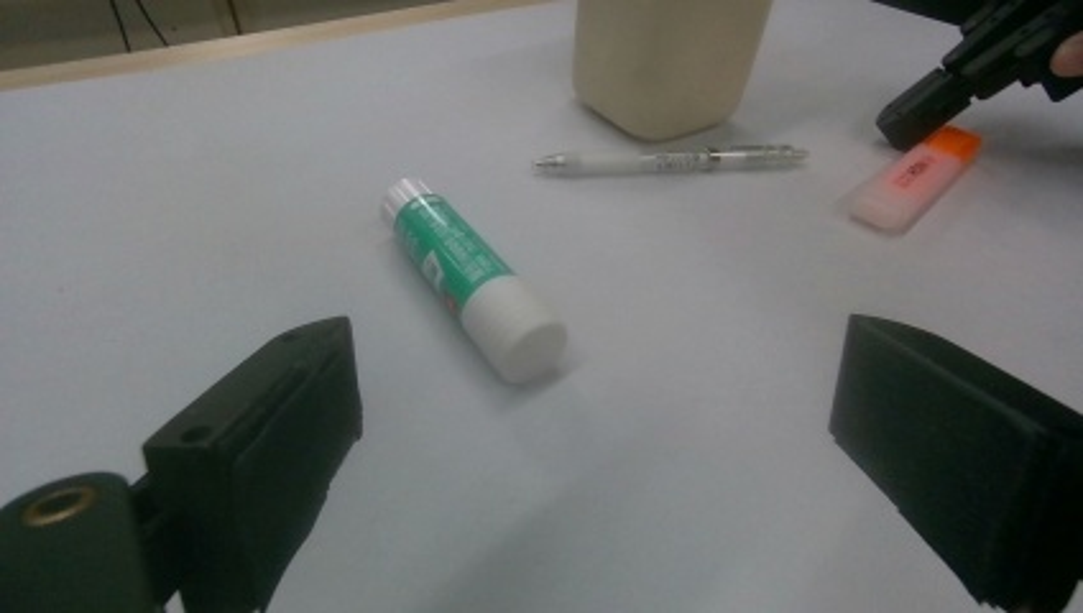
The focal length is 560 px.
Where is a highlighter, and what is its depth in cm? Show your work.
Position in the image: (915, 180)
Endpoints: (899, 161), (936, 197)
Apparent size = √((936 − 899)² + (197 − 161)²) = 52 px
True size ≈ 2.6 cm
Depth = focal length × true size / apparent size = 560 × 2.6 / 52 = 28.0 cm
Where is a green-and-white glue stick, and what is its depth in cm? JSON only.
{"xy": [473, 277], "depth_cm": 18.5}
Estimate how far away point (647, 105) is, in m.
0.285
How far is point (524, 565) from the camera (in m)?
0.144
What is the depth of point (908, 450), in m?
0.077
